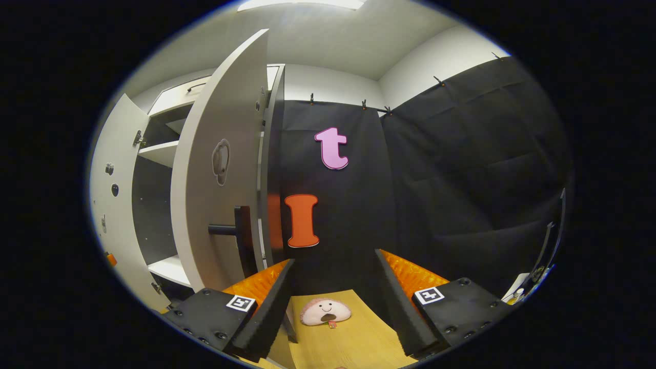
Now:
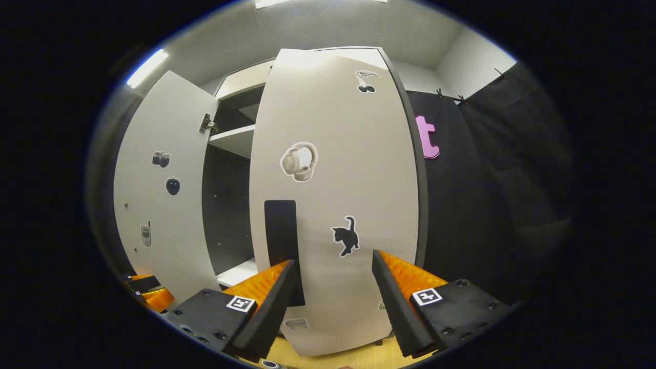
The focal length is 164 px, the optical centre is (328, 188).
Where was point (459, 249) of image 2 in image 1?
[371, 256]
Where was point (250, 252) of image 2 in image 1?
[173, 249]
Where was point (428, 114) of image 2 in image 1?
[343, 126]
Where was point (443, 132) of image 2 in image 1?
[356, 143]
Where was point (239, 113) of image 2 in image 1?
[166, 127]
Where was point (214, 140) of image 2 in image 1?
[143, 152]
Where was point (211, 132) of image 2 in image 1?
[140, 146]
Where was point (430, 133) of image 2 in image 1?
[341, 145]
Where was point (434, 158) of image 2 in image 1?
[341, 168]
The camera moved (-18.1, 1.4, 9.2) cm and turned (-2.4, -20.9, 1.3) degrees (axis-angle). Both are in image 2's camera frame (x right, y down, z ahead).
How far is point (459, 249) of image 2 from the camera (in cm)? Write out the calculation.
Same point in image 1: (371, 256)
Lens distortion: too large to triangulate
Estimated depth ≈ 63.8 cm
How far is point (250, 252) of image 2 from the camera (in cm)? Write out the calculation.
Same point in image 1: (173, 249)
Lens distortion: too large to triangulate
Estimated depth ≈ 55.0 cm
